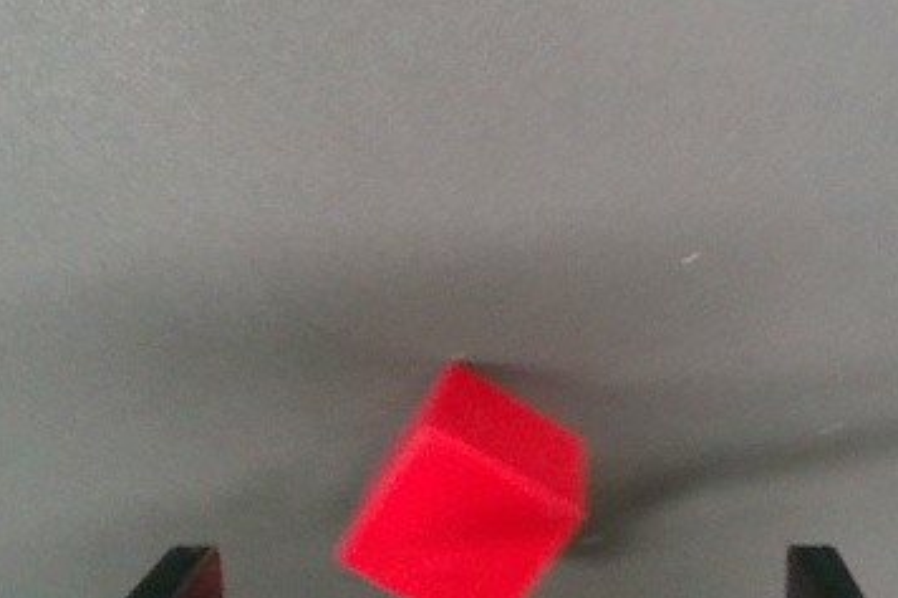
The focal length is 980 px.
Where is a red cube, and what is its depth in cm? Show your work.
Position in the image: (478, 498)
Edge pixels: (389, 456), (556, 559)
Span in pixels = sqrt((556 - 389)**2 + (559 - 456)**2) = 196 px
Actual span ~ 3.6 cm
Depth = focal length * actual span / span in pixels = 980 * 3.6 / 196 = 18.0 cm
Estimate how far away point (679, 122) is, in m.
0.20
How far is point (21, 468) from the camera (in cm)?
21.8
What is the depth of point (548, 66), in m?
0.20
